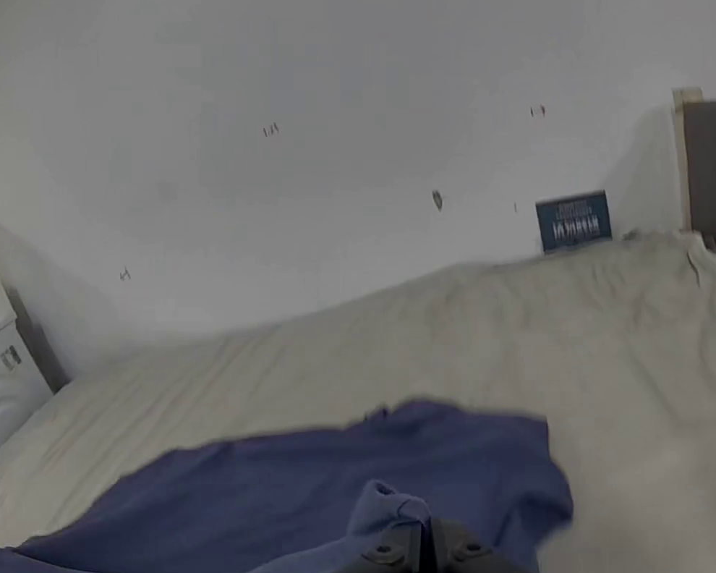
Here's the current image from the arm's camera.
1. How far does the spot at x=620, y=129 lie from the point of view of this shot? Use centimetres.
78.3
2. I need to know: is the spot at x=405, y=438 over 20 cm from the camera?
Yes
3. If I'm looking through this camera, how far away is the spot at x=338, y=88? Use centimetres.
90.2
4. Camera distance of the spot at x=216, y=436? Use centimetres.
59.6
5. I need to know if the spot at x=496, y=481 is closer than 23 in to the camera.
Yes
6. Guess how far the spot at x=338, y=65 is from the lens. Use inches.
34.8
